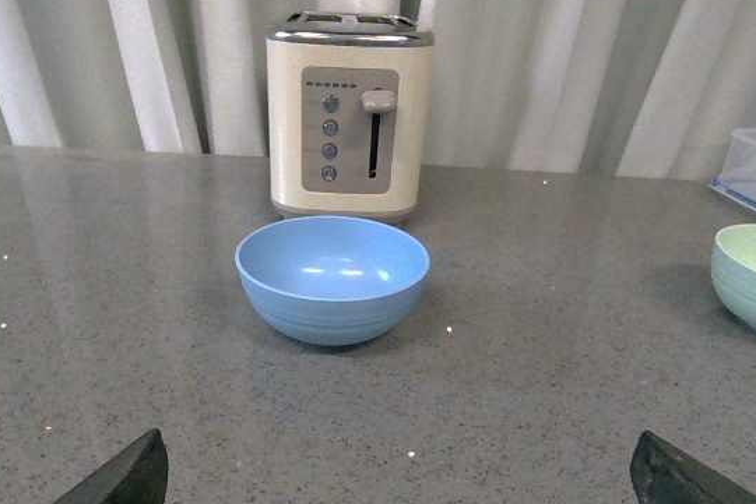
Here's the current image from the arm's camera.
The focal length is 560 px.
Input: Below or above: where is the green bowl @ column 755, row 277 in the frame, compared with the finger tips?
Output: The green bowl @ column 755, row 277 appears above the finger tips in the frame.
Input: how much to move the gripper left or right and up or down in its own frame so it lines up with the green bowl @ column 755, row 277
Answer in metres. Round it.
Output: The gripper should go 0.29 m to the right and 0.09 m down.
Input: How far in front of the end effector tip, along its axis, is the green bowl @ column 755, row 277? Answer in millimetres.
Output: Around 286 mm to go.
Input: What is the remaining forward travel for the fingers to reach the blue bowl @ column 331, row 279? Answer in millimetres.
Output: The blue bowl @ column 331, row 279: 340 mm.
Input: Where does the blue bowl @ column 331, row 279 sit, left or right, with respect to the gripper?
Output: Left!
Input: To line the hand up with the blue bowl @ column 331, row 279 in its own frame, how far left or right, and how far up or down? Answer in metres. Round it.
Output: To line the gripper up with the blue bowl @ column 331, row 279 in its own frame, it should move 0.02 m to the left and 0.12 m down.
